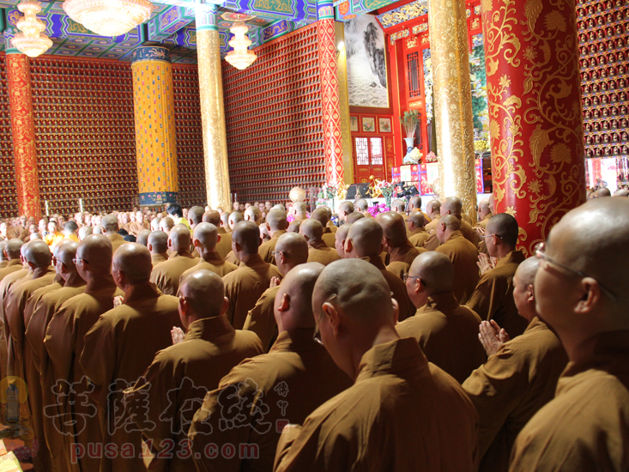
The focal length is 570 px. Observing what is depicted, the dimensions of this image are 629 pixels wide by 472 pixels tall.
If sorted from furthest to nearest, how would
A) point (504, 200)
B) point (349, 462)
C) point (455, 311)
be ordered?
point (504, 200) > point (455, 311) > point (349, 462)

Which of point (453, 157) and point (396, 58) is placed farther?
point (396, 58)

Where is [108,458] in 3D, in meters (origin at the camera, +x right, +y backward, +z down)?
(-1.06, -2.98, 1.15)

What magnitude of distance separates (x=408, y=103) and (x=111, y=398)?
651 inches

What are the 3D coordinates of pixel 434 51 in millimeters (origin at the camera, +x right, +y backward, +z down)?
(1667, -7911, -2564)

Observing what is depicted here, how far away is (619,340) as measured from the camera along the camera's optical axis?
3.11ft

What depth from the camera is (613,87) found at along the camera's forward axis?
11328mm

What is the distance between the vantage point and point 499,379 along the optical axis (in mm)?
2004

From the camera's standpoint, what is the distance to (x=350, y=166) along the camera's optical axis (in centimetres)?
1554

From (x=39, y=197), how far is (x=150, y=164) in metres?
3.41

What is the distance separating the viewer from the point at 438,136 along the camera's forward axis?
8015mm

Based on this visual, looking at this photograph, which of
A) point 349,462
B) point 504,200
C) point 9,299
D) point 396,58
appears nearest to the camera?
point 349,462

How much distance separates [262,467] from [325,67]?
13.8 metres

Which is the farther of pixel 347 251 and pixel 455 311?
pixel 347 251

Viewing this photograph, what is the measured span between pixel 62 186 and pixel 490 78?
17.6m

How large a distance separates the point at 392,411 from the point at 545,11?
2688 millimetres

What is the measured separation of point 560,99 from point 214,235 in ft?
8.58

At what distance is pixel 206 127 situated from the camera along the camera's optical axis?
47.5ft

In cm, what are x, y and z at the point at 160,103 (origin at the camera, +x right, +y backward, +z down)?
(-460, -1732, -398)

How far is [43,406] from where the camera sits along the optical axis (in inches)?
151

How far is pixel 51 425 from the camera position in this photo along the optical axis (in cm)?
373

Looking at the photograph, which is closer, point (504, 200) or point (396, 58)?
point (504, 200)

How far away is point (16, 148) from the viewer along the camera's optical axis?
53.3 ft
